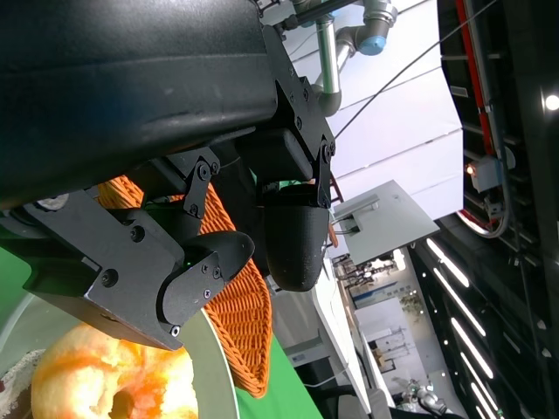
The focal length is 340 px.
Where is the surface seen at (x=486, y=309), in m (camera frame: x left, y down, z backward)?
(-3.054, 1.503, -5.126)

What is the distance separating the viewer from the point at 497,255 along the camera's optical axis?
475.0 cm

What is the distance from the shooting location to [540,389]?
4731 millimetres

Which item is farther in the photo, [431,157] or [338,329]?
[431,157]

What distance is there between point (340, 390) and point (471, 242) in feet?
14.017

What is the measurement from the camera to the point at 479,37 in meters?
3.325

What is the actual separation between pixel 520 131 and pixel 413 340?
128.08 inches

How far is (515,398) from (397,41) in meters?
5.741

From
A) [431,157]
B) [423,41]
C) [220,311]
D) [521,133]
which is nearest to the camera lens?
[220,311]

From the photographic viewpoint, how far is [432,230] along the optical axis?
1268 mm

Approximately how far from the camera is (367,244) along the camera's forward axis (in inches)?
55.14

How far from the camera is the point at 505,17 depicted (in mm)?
2953

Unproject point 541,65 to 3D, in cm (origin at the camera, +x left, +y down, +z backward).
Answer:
(-211.6, -119.6, -278.4)

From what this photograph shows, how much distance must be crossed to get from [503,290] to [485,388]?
1884 millimetres

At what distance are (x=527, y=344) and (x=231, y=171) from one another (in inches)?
213.82

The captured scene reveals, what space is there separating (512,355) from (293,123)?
646.2cm

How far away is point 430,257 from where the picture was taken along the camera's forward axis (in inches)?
204.35

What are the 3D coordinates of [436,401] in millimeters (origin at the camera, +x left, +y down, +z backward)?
(-888, 1128, -1988)

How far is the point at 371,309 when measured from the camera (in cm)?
510.4

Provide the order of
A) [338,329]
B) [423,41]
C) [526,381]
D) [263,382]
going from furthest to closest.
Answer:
[526,381] → [423,41] → [338,329] → [263,382]

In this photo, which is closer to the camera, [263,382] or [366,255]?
[263,382]

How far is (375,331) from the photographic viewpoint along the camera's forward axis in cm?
513.2
